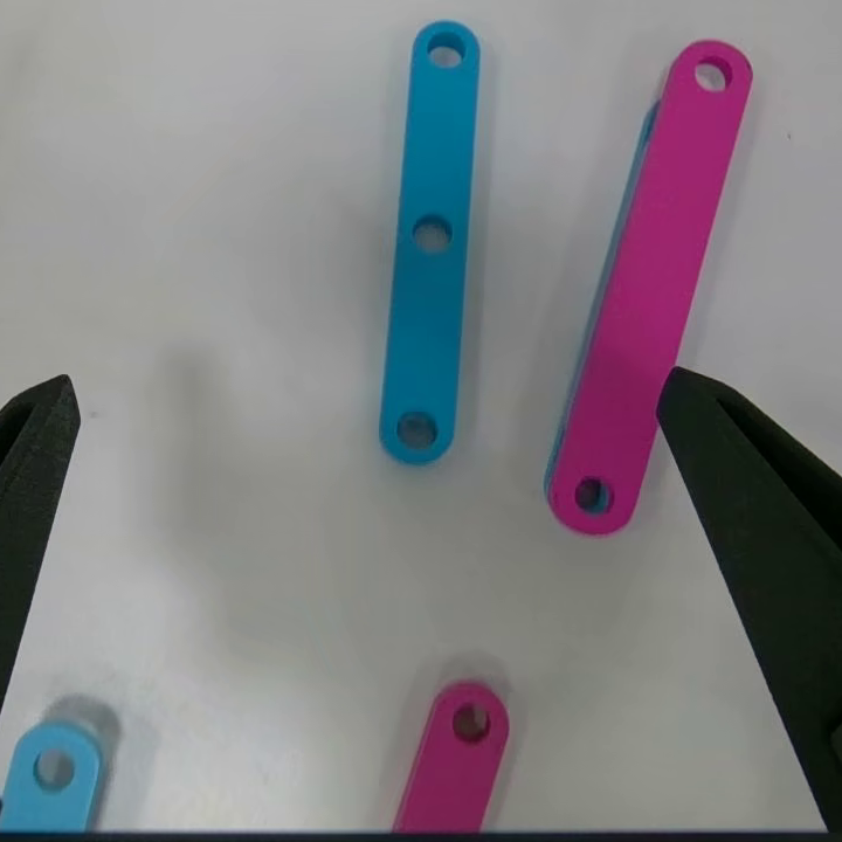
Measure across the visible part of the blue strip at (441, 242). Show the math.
Real span ≈ 1.8 cm
Edges: (395, 239), (466, 245)
Span in the image = √((466 − 395)² + (245 − 239)²) = 71 px
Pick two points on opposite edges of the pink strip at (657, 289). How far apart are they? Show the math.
Real span ≈ 2.1 cm
Edges: (609, 275), (691, 299)
Span in the image = √((691 − 609)² + (299 − 275)²) = 85 px
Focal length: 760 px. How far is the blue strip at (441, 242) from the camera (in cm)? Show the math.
Depth = focal length × real span / span in the image = 760 × 1.8 / 71 = 19.3 cm
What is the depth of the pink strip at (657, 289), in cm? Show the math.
Depth = focal length × real span / span in the image = 760 × 2.1 / 85 = 18.8 cm
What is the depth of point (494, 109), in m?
0.20
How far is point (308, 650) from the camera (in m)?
0.18
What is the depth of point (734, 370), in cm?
19.3
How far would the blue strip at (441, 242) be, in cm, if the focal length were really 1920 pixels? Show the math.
Depth = focal length × real span / span in the image = 1920 × 1.8 / 71 = 48.7 cm
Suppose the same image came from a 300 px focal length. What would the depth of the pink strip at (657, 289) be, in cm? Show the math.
Depth = focal length × real span / span in the image = 300 × 2.1 / 85 = 7.4 cm
